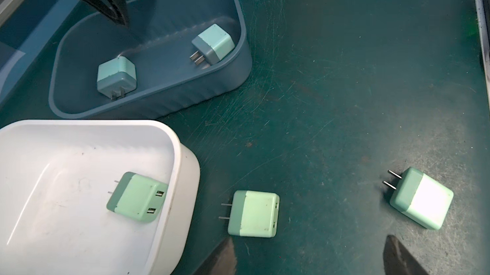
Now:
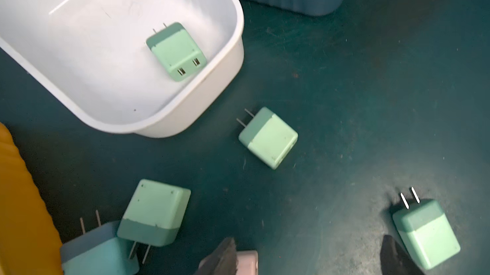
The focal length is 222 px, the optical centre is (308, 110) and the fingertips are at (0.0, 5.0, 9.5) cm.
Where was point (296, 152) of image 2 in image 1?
[284, 208]
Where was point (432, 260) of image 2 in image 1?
[438, 219]
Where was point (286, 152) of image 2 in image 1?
[275, 215]
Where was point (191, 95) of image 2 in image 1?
[167, 224]
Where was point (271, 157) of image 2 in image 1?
[264, 229]
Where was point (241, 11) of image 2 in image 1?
[171, 131]
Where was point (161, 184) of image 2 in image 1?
out of view
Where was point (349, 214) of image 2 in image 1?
[356, 227]
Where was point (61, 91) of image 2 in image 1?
out of view
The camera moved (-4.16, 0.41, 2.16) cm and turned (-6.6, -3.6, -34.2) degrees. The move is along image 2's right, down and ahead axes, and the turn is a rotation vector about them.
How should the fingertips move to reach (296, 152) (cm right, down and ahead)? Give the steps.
In image 1: (284, 208)
Lens distortion: small, but non-square pixels can throw off triangulation
Depth ≈ 23.3 cm
Right of the camera ≈ -1.4 cm
Down from the camera ≈ 4.2 cm
From the fingertips = (right, down, depth) − fingertips = (-1.4, 4.2, 23.3) − (0.0, 5.0, 9.5) = (-1.4, -0.8, 13.8) cm
Between the fingers? no
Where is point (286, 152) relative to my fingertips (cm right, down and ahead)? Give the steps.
In image 1: (275, 215)
Lens distortion: small, but non-square pixels can throw off triangulation
Depth ≈ 21.5 cm
Right of the camera ≈ -2.2 cm
Down from the camera ≈ 3.8 cm
From the fingertips = (right, down, depth) − fingertips = (-2.2, 3.8, 21.5) − (0.0, 5.0, 9.5) = (-2.2, -1.2, 12.0) cm
Between the fingers? no
